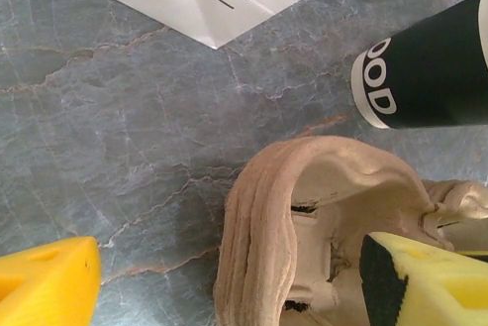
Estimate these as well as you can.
A caption banner slides in from one edge of the photo. From which edge, bottom or top, must it come to cover the takeout coffee at (445, 69) before the brown pulp cup carrier at (307, 208)?
top
Turn this photo 90° to the right: does the takeout coffee at (445, 69) end up below or above the brown pulp cup carrier at (307, 208)?
below
In this frame rotated by 180 degrees, is the brown pulp cup carrier at (307, 208) to the right or left of the takeout coffee at (445, 69)?
right
If detections are sorted by top-left-origin y in ascending order, which comes first, the takeout coffee at (445, 69) or the brown pulp cup carrier at (307, 208)?
the takeout coffee
